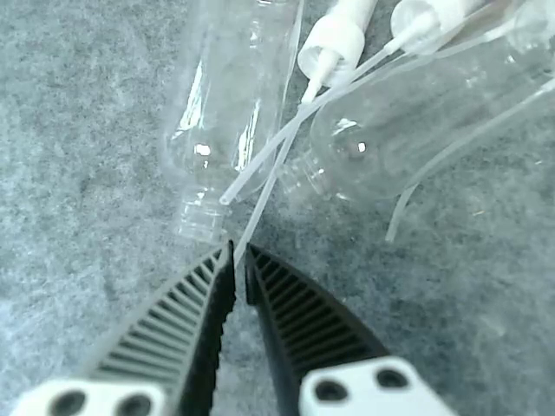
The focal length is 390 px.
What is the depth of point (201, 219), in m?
0.161
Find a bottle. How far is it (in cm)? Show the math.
Position in the image: (234, 69)
Edges: (168, 101), (278, 127)
Span in the image = √((278 − 168)² + (127 − 101)²) = 113 px
True span ≈ 5.2 cm
Depth = focal length × true span ÷ span in the image = 390 × 5.2 ÷ 113 = 17.9 cm
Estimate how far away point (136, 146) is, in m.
0.172
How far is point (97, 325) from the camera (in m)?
0.152
